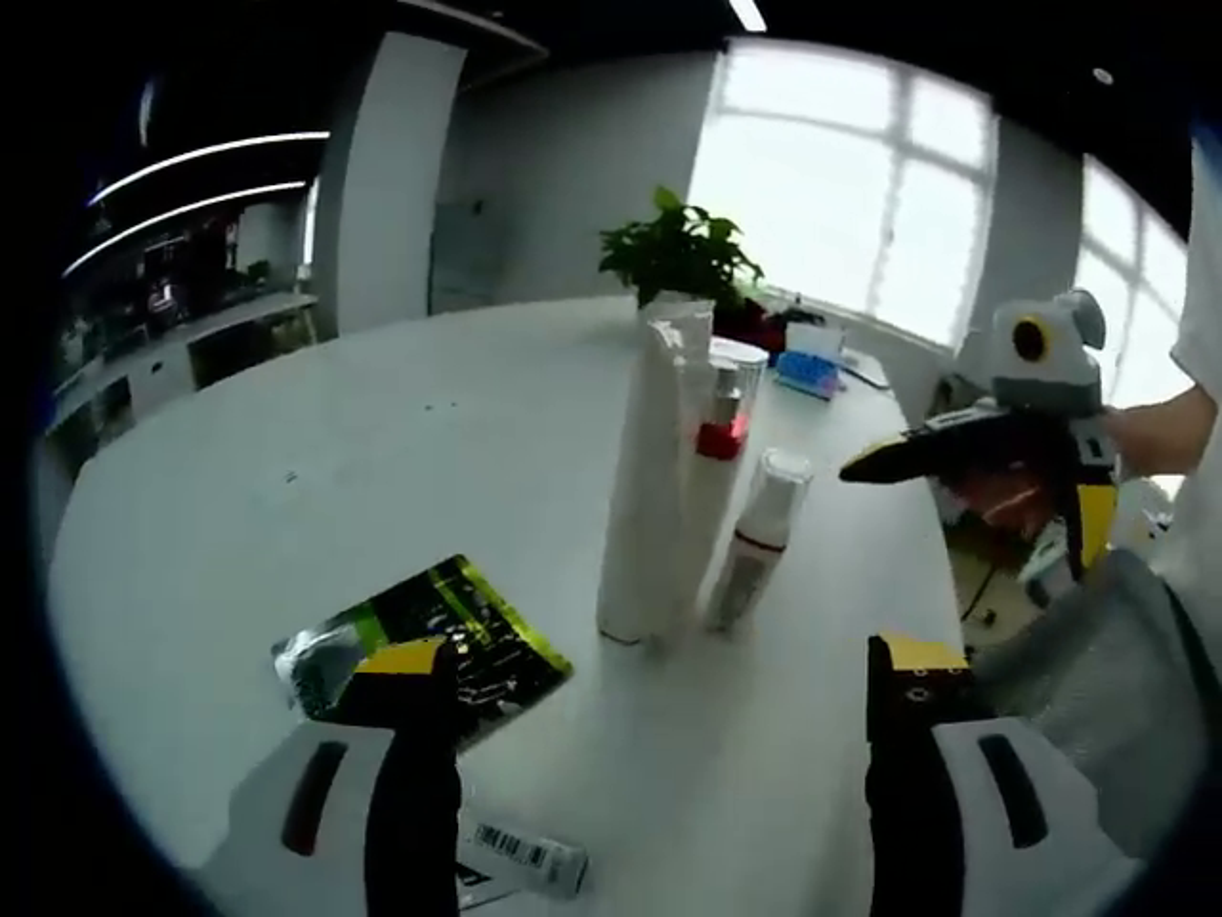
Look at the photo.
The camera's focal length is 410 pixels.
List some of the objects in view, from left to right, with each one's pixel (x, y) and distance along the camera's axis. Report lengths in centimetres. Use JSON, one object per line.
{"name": "black green packet", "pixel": [503, 665], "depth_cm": 19.3}
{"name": "white tube", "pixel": [638, 597], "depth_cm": 17.1}
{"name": "green potted plant", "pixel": [686, 249], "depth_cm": 82.6}

